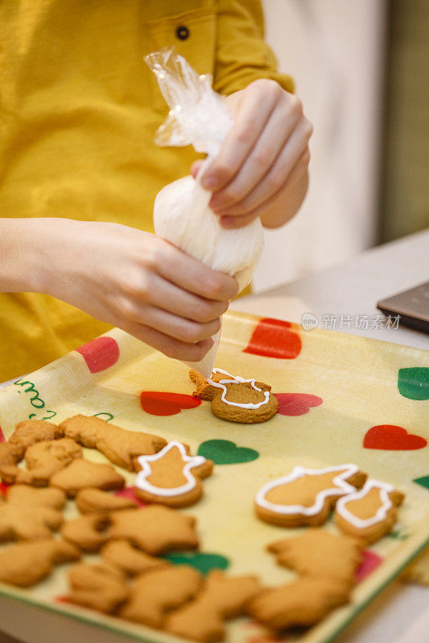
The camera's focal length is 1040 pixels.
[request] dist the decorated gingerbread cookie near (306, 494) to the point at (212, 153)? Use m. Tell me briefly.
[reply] My estimate is 0.259 meters.
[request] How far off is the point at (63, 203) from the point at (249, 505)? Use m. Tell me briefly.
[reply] About 0.420 meters.
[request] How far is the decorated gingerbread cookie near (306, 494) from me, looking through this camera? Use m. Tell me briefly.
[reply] Depth: 0.720 meters.
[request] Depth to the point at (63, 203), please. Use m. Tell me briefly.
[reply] Estimated at 1.023 meters.
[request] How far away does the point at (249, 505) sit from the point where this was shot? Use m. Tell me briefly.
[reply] 0.729 meters, roughly.
